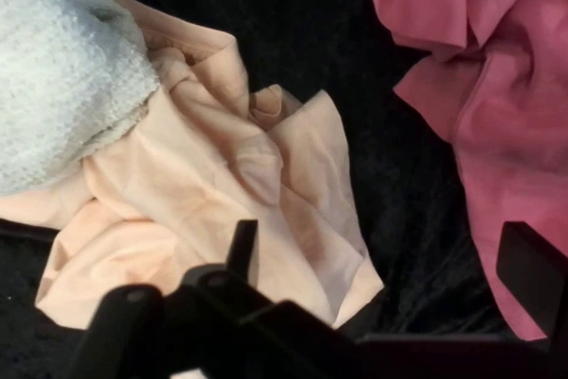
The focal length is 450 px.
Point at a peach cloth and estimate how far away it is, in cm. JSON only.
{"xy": [232, 156], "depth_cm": 21.1}
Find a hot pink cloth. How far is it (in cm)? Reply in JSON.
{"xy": [545, 87], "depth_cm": 20.5}
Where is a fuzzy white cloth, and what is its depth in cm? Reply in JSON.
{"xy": [30, 78], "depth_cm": 18.5}
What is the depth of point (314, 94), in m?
0.263
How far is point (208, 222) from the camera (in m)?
0.201
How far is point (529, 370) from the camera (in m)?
0.087
